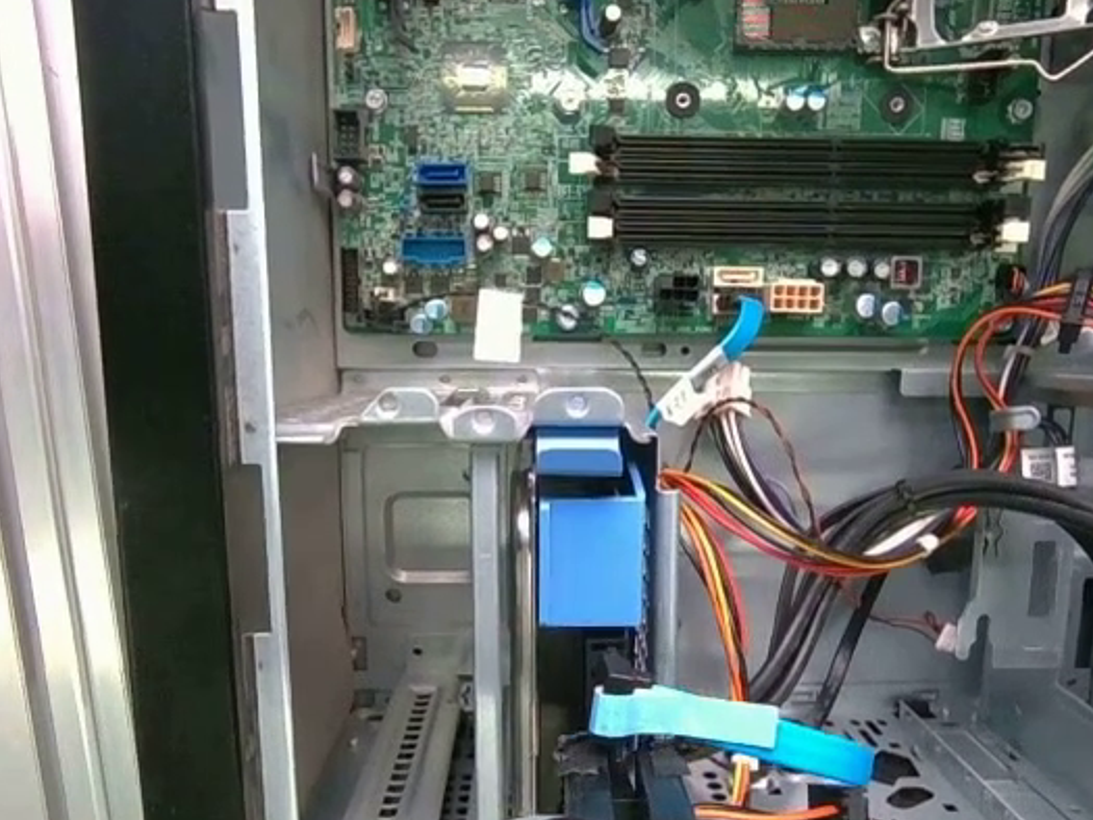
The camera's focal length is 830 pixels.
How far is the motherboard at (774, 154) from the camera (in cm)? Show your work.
True size ≈ 24.4 cm
Endpoints: (332, 154), (1037, 154)
Size in the image = 1037 − 332 = 705 px
Depth = focal length × true size / size in the image = 830 × 24.4 / 705 = 28.7 cm
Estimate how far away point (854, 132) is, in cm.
29.3
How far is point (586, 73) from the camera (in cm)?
28.8
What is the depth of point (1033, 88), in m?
0.291
